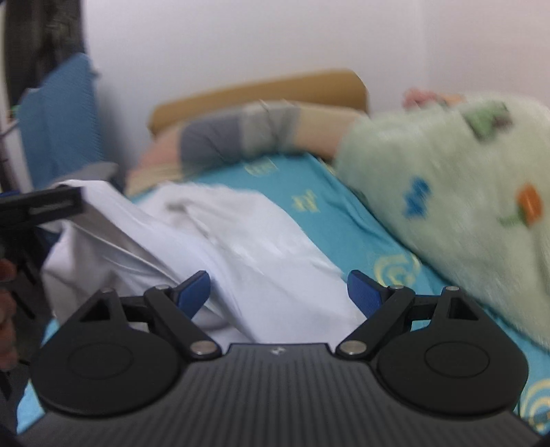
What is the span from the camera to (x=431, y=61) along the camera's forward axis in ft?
2.686

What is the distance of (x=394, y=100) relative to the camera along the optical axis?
3.149ft

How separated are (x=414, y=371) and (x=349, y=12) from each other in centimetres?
114.2

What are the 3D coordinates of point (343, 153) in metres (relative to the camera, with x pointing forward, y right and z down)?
(0.387, 0.101, -0.095)

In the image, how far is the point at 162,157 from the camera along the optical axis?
1.887ft

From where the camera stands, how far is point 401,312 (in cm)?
7.3

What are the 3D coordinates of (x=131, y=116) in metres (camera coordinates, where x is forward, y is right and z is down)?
(0.929, -0.654, -0.433)

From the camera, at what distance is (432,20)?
0.684 meters

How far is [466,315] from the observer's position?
0.067 metres

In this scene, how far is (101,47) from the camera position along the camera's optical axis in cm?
74.3

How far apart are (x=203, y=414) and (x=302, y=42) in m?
1.075

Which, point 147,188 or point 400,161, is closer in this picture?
point 400,161

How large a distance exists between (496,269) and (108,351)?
0.308 metres

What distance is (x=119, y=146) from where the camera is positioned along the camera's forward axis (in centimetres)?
99.0

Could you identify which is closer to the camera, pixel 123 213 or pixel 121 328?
pixel 121 328

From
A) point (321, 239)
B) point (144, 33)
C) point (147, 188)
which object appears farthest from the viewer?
point (144, 33)

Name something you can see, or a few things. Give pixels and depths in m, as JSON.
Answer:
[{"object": "green fleece blanket", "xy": [457, 193], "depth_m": 0.244}]

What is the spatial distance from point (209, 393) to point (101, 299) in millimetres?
61
